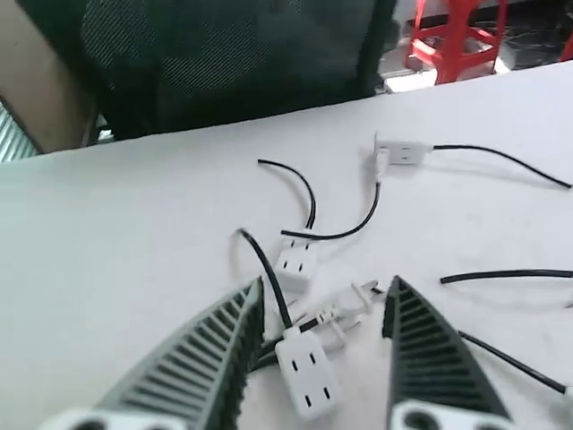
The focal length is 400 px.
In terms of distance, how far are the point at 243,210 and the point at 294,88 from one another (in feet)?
0.741

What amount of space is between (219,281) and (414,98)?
12.57 inches

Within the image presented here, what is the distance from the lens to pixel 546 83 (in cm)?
46.1

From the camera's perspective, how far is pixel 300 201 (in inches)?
15.55

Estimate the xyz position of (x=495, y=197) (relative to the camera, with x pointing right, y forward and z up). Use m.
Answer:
(0.183, 0.358, 0.017)

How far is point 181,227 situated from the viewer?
393 mm

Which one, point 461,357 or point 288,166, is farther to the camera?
point 288,166

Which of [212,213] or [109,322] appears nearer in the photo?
[109,322]

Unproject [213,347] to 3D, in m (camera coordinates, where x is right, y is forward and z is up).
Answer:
(-0.018, 0.098, -0.031)

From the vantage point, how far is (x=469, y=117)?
0.442 m

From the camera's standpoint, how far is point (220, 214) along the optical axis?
1.307ft

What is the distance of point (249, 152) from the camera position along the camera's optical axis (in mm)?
462

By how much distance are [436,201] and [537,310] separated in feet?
0.404

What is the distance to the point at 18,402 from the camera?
0.288 metres

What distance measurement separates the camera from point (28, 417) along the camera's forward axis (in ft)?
0.914

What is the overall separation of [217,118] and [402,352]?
0.490 meters

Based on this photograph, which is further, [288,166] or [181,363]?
[288,166]

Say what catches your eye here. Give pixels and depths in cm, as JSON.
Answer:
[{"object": "table", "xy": [133, 233], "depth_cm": 39.8}, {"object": "loose plug", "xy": [345, 313], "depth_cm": 30.0}]
